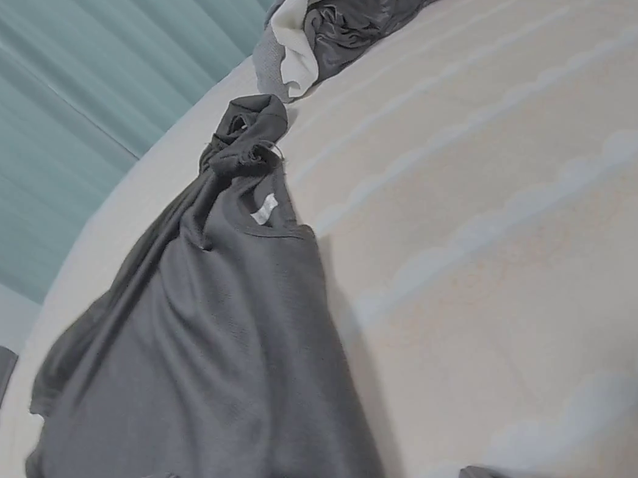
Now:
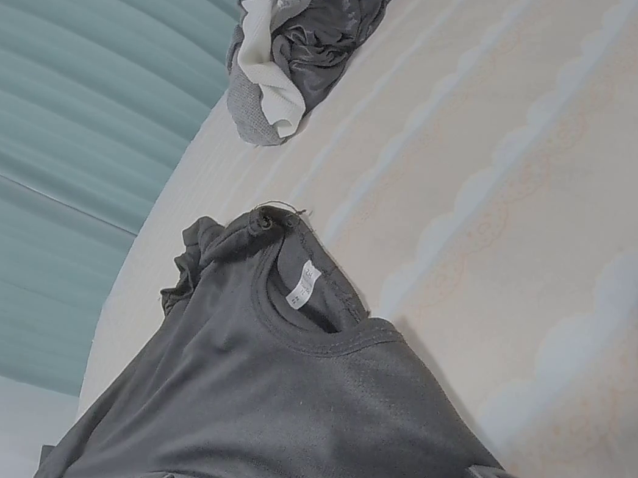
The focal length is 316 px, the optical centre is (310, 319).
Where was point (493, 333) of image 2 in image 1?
[376, 257]
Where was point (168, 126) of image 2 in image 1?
[198, 61]
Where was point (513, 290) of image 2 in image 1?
[400, 231]
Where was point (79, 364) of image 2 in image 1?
[51, 273]
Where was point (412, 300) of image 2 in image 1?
[332, 230]
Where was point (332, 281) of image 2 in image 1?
[284, 212]
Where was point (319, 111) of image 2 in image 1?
[328, 83]
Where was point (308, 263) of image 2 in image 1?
[271, 195]
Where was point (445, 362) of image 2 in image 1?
[337, 273]
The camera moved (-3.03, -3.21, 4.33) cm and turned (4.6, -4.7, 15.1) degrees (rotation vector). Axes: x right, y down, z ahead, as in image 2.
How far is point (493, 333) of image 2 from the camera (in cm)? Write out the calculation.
In image 1: (376, 257)
Lens distortion: too large to triangulate
Estimated depth ≈ 10.6 cm
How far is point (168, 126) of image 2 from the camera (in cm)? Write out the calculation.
In image 1: (198, 61)
Lens distortion: too large to triangulate
Estimated depth ≈ 129.9 cm
